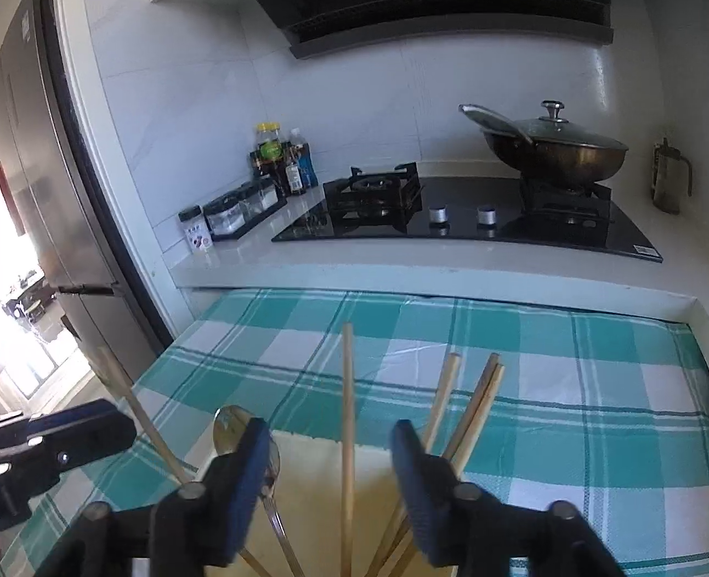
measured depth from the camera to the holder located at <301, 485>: 185 millimetres.
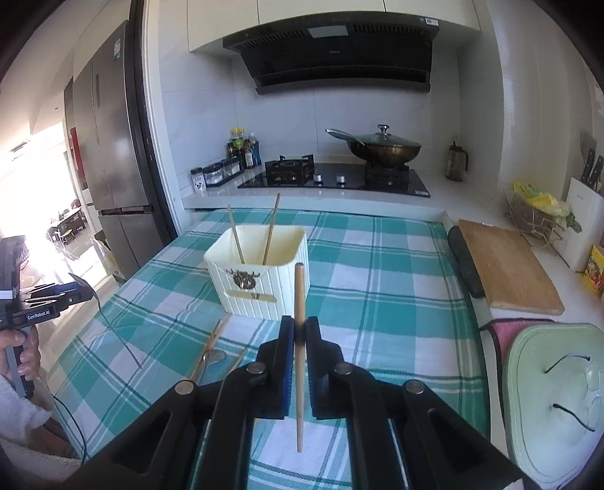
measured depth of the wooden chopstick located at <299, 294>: 134 millimetres.
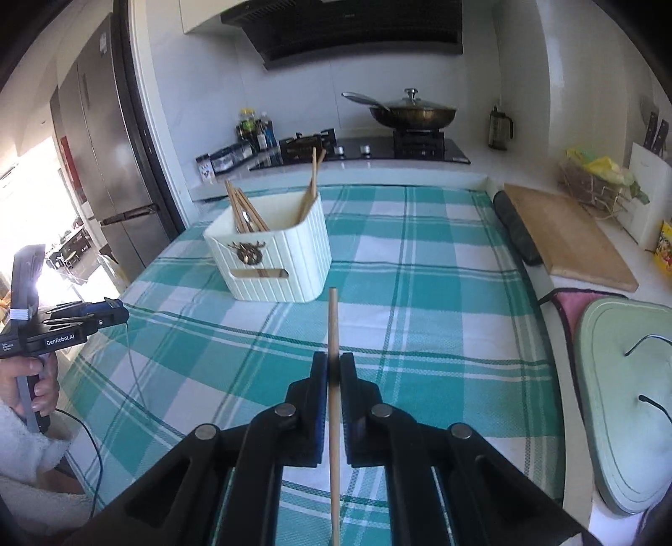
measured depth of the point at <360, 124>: 1032 millimetres.
